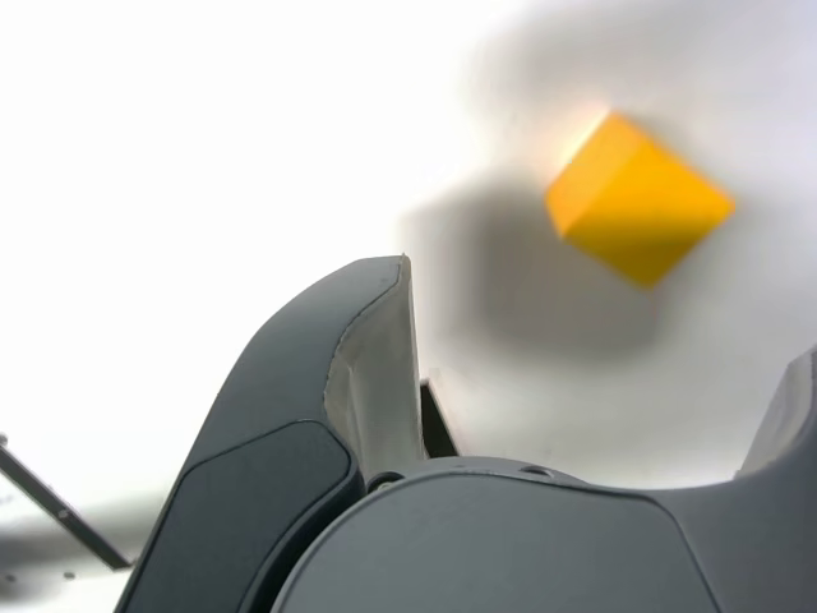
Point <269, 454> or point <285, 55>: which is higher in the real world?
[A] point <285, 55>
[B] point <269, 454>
[B] point <269, 454>

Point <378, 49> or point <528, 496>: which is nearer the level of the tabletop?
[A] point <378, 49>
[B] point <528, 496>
[A] point <378, 49>

